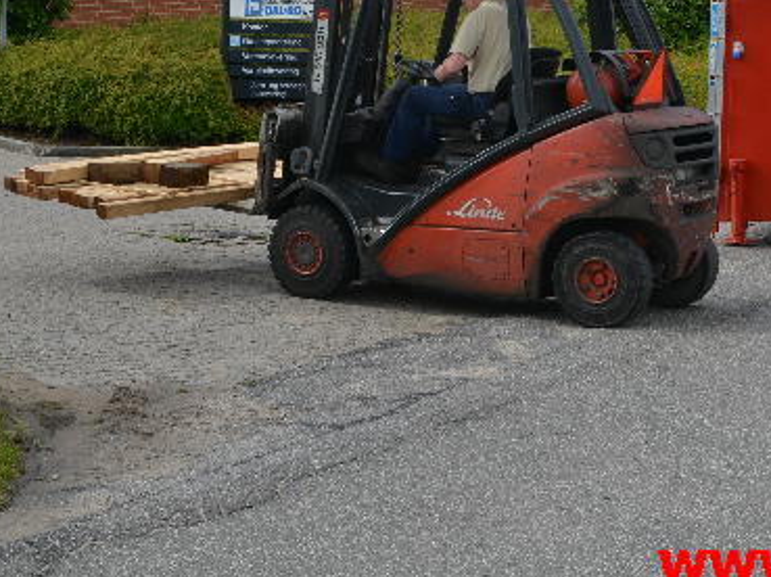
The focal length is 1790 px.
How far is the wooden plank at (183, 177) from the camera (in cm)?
1079.7
